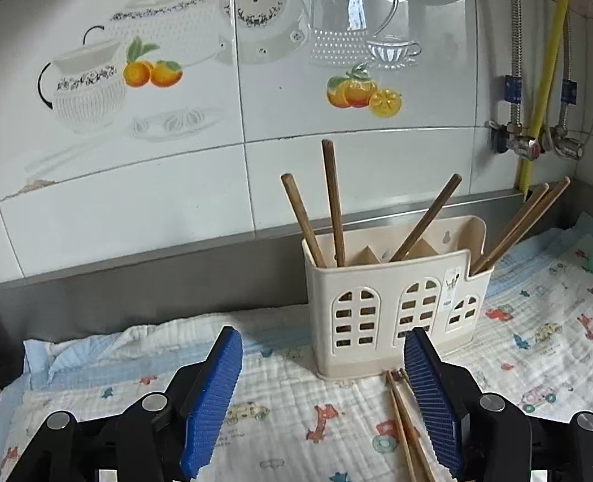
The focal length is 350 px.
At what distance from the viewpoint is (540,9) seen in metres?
0.378

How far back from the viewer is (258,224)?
0.426m

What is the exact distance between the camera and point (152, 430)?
66 millimetres

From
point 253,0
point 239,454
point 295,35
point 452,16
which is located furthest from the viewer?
point 452,16

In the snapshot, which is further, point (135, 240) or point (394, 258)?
point (135, 240)

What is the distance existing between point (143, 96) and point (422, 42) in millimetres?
342

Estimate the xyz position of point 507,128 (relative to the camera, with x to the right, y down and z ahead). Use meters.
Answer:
(0.312, -0.170, 0.432)

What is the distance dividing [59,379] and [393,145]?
53.1cm

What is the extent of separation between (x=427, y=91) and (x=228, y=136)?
26.1 centimetres

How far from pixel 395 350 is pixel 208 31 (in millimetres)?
390

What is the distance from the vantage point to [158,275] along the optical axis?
388 millimetres

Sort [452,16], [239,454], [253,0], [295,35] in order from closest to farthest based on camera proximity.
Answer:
[239,454], [253,0], [295,35], [452,16]

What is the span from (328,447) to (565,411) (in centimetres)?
25.1

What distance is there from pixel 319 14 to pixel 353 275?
0.290 metres

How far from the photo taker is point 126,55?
29.9 centimetres

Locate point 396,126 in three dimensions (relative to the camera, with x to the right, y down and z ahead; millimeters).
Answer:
(126, -148, 416)

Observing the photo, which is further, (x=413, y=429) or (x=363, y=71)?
(x=363, y=71)

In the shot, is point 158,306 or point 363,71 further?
point 158,306

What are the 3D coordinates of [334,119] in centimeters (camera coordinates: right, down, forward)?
(4.3, -14.4, 39.3)

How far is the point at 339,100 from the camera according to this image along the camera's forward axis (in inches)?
15.12

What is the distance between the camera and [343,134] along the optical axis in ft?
1.326

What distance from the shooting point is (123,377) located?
0.356 metres

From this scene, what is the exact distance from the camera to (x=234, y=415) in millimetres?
312
